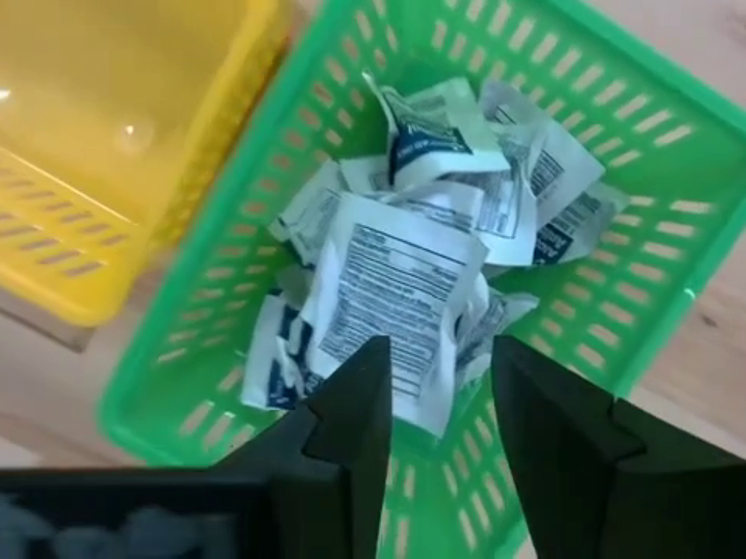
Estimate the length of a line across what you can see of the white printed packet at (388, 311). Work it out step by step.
Actual span ≈ 4.0 cm
Opposite edges: (313, 286), (454, 334)
Apparent span = sqrt((454 - 313)^2 + (334 - 286)^2) = 149 px
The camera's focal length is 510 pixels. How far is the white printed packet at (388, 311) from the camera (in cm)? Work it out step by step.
Depth = focal length * actual span / apparent span = 510 * 4.0 / 149 = 13.7 cm
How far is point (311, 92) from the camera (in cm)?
12.7
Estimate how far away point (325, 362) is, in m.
0.141
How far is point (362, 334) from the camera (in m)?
0.140
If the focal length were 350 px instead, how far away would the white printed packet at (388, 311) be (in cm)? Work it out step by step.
Depth = focal length * actual span / apparent span = 350 * 4.0 / 149 = 9.4 cm
